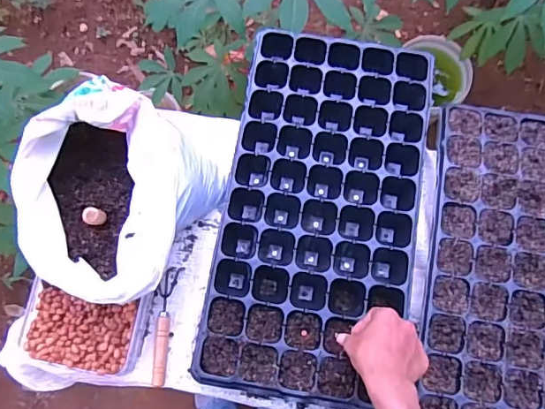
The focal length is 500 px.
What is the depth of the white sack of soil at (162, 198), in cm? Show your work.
Endpoints: (144, 95), (79, 298)
True span ≈ 27.1 cm
Span in pixels = sqrt((144 - 79)^2 + (298 - 95)^2) = 213 px
Distance = focal length * true span / span in pixels = 500 * 27.1 / 213 = 63.6 cm
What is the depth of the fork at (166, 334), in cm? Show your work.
Endpoints: (172, 267), (152, 386)
True span ≈ 16.8 cm
Span in pixels = sqrt((172 - 152)^2 + (386 - 267)^2) = 121 px
Distance = focal length * true span / span in pixels = 500 * 16.8 / 121 = 69.4 cm
